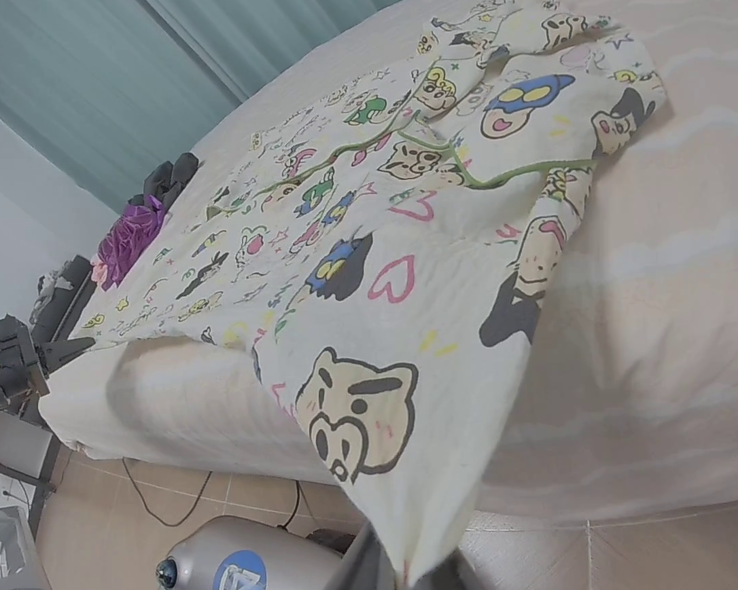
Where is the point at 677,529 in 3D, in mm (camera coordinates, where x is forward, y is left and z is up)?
(283, -393, -288)

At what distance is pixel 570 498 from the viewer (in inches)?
7.66

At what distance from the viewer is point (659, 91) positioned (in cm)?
16.3

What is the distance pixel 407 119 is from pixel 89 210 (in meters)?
2.98

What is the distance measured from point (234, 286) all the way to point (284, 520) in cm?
58.8

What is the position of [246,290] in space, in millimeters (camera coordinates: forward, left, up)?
(265, 94, 4)

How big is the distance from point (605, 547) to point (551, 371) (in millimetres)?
418

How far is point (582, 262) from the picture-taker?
0.14 meters

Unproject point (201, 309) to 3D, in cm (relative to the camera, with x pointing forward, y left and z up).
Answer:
(29.1, 14.6, -1.1)

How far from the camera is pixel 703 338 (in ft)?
0.33

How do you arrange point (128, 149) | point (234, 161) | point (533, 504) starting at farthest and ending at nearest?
point (128, 149)
point (234, 161)
point (533, 504)

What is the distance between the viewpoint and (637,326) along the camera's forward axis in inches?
4.62

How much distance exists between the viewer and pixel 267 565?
320 mm

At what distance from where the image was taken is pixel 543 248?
108 millimetres

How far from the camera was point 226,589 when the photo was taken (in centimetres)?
31.4

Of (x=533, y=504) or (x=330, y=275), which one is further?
(x=533, y=504)

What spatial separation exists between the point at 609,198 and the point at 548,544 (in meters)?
0.46

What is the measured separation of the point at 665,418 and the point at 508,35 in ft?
1.07

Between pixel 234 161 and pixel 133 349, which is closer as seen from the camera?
pixel 133 349

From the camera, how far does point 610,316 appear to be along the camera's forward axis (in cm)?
12.4

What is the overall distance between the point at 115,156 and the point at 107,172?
7.38 inches

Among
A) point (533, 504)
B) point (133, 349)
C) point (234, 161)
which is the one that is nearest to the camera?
point (533, 504)
